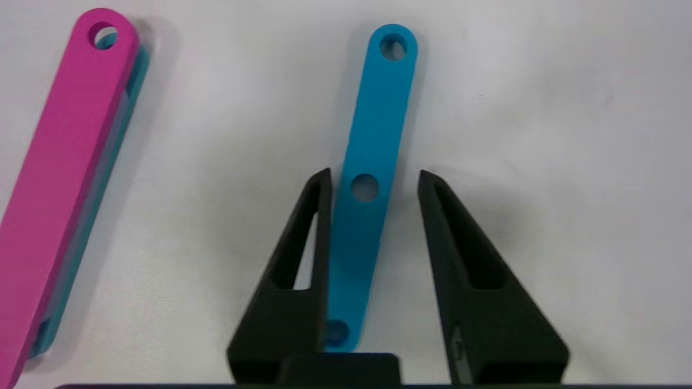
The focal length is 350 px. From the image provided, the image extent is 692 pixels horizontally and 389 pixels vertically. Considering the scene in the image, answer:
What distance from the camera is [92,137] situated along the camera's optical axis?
10.7cm

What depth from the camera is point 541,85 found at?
4.60 inches

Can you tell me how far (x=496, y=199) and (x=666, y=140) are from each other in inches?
2.51

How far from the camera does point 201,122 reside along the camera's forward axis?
0.111 m

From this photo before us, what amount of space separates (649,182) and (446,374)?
0.094 metres

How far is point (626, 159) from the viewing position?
4.65 inches

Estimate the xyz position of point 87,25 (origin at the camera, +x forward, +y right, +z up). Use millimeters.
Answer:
(108, -81, 54)

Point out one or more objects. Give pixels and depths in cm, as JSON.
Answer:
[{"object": "loose blue strip", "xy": [378, 124], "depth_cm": 11.4}]

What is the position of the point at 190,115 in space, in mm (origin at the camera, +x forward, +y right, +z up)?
(111, -50, 27)

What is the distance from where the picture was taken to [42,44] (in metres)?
0.113

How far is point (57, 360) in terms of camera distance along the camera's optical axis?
10.7 centimetres

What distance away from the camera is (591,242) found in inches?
4.62

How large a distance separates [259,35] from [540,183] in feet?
0.341

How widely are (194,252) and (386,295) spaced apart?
62 mm

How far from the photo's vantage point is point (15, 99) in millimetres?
110
